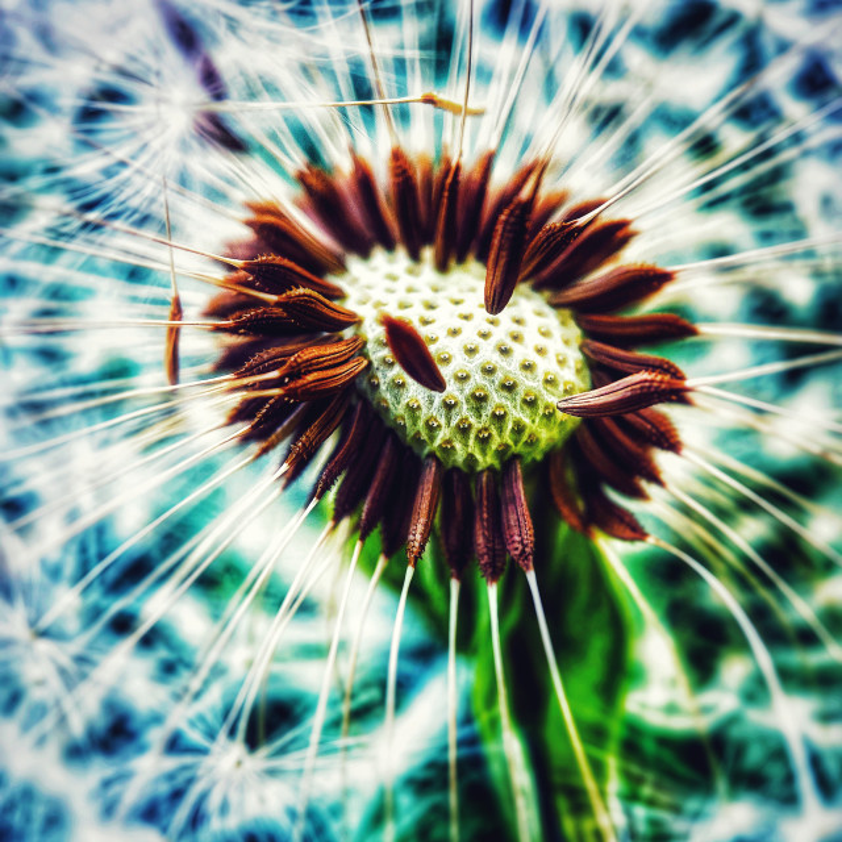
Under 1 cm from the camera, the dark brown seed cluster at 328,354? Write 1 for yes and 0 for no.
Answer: 0
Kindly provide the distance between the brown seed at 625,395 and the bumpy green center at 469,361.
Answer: Approx. 0.4 cm.
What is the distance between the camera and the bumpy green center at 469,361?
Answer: Approx. 2.7 cm.
